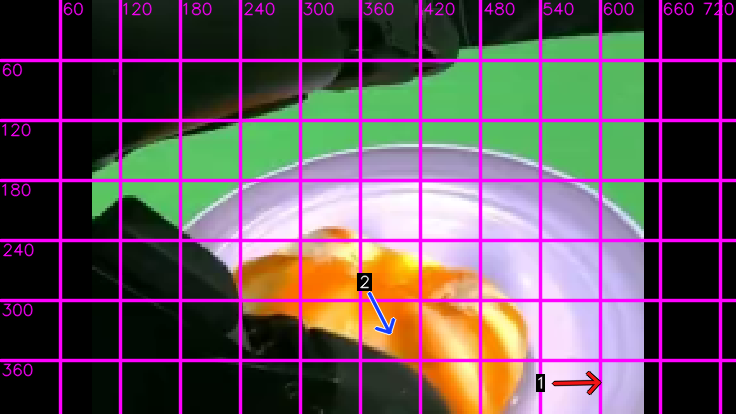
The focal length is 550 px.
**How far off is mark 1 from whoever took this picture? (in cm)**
18.1

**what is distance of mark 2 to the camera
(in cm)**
15.6

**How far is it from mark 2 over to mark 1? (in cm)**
7.8

